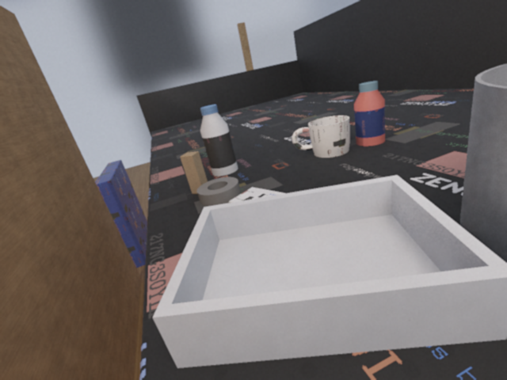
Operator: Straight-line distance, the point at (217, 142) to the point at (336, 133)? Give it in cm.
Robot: 21
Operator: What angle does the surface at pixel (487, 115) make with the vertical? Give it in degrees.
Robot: 0
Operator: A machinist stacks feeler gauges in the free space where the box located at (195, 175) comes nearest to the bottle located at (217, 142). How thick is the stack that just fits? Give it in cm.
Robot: 6
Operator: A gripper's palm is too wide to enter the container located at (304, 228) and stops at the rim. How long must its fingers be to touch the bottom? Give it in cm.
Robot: 4
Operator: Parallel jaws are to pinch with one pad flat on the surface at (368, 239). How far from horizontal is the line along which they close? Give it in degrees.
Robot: 90
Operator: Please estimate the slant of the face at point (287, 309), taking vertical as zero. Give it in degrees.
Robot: 0
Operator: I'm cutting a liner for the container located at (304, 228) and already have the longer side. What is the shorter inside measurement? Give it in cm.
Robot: 12
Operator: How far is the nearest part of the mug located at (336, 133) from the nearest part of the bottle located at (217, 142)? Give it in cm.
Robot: 11
